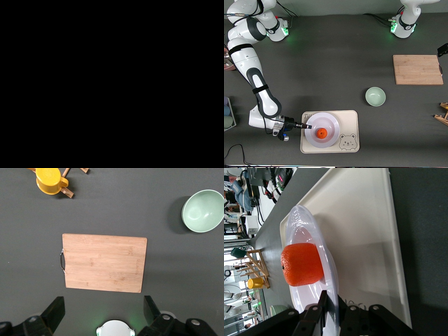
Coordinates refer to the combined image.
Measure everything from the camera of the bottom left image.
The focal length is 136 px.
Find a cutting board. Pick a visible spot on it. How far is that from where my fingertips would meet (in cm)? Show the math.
Where the fingertips would meet: at (104, 304), depth: about 16.4 cm
Cutting board: at (104, 263), depth: about 55.7 cm
Forward = object depth - fingertip depth = 55.7 - 16.4 = 39.3 cm
Right of the fingertips: about -2.5 cm
Down from the fingertips: about -2.3 cm
Total distance = sqrt(forward^2 + right^2 + down^2) = sqrt(39.3^2 + (-2.5)^2 + (-2.3)^2) = 39.4 cm
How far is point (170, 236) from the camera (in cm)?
52.4
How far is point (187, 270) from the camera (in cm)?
55.7
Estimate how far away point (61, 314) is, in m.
0.144
